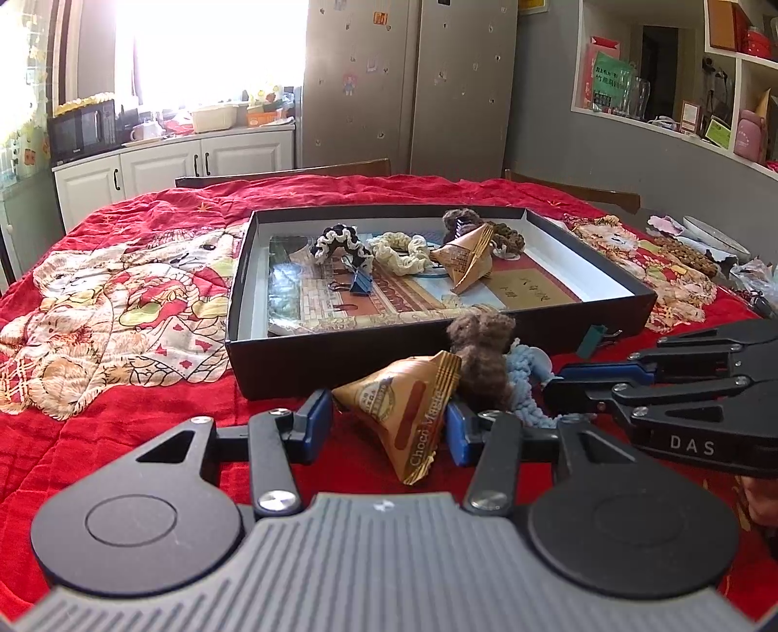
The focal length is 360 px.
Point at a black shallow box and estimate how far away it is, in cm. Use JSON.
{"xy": [276, 365], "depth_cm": 17.6}
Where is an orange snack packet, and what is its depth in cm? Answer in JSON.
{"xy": [403, 400], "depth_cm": 13.9}
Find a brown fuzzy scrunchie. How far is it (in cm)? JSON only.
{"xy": [482, 336], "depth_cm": 17.0}
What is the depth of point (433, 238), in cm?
37.9
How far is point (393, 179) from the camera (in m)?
0.610
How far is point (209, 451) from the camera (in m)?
0.080
